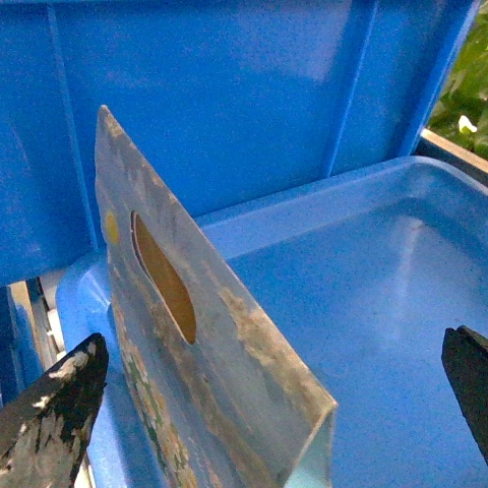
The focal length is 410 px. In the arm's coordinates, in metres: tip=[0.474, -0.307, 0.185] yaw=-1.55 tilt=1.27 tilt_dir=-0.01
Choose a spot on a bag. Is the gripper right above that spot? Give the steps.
Bag: at (216, 346)
Spot straight below the gripper: (236, 480)
Offset right in the image ≈ -0.015 m
Offset up in the image ≈ -0.006 m, ignoring height (the point only appears above the landing spot because of the viewpoint)
Image right, in the arm's axes = (cos(yaw), sin(yaw)) = (cos(-1.55), sin(-1.55)) = (0.021, -1.000)
Image up, in the arm's axes = (-sin(yaw), cos(yaw)) = (1.000, 0.021)
Move = offset right × image right + offset up × image up = -0.015 × (0.021, -1.000) + (-0.006) × (1.000, 0.021) = (-0.006, 0.015) m
Target = tip + move = (0.474, -0.307) + (-0.006, 0.015) = (0.468, -0.292) m
Distance to move = √((-0.006)² + 0.015²) = 0.016 m
Lined up (within 0.02 m)? 0.016 < 0.02, so yes
